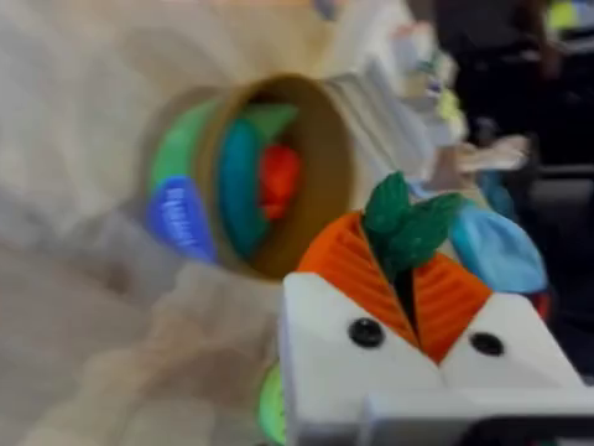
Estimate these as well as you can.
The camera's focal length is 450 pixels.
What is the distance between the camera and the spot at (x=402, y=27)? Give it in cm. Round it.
46 centimetres
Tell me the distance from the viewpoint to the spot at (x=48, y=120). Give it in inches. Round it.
11 inches
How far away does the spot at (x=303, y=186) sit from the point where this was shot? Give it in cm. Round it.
37 centimetres
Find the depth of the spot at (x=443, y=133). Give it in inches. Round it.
20 inches
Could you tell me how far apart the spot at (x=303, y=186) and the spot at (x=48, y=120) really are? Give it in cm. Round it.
19 centimetres
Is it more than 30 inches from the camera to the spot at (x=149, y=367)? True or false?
false
